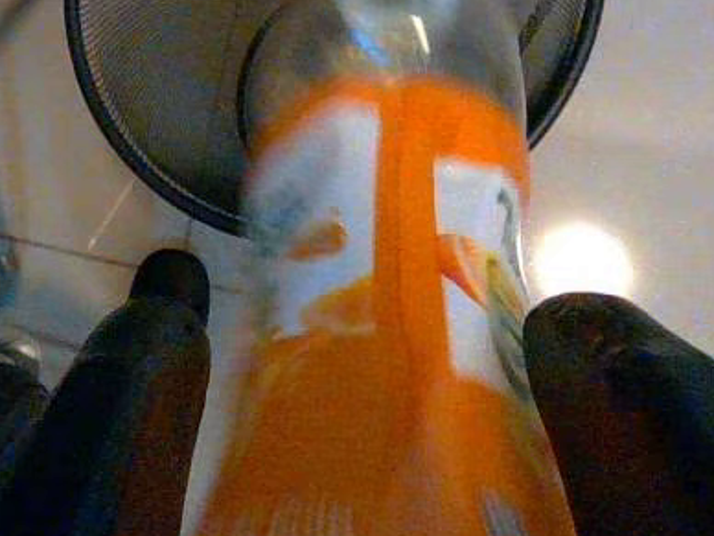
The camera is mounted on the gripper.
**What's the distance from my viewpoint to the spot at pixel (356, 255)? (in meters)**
About 0.114 m.

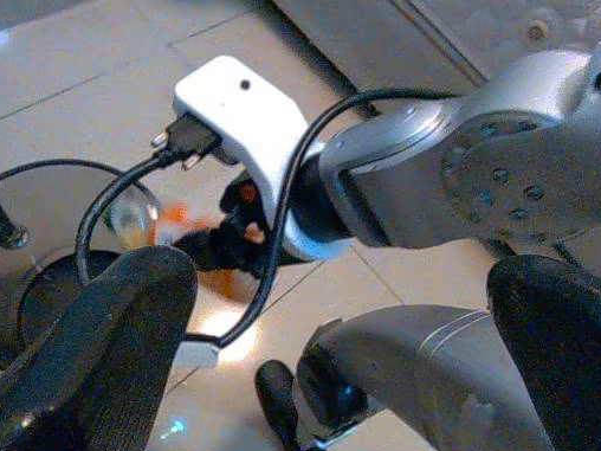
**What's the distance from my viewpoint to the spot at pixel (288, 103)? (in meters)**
About 0.235 m.

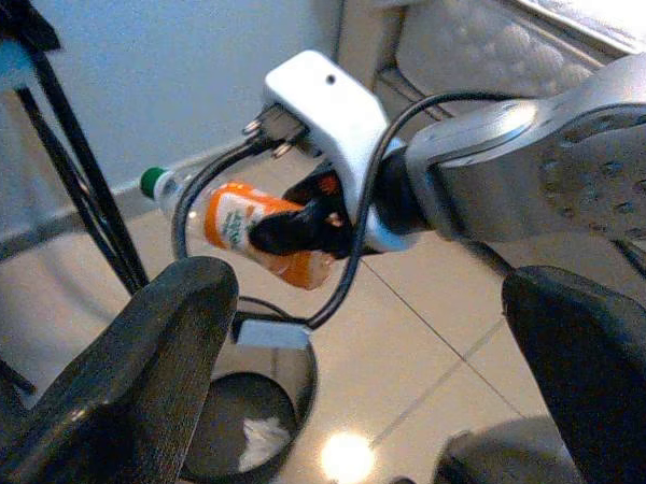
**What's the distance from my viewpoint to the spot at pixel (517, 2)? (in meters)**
About 0.773 m.

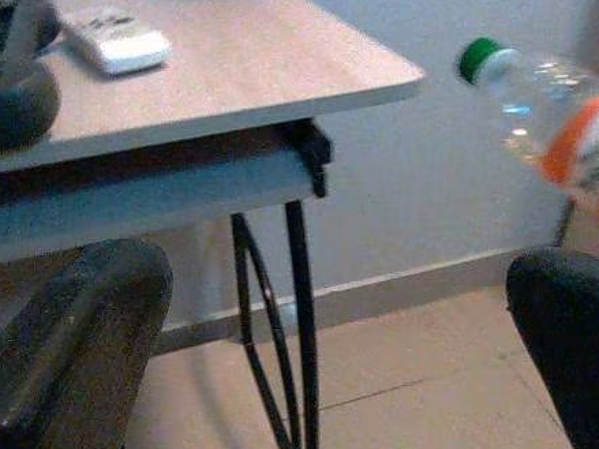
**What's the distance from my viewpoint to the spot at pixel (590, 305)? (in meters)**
About 0.078 m.

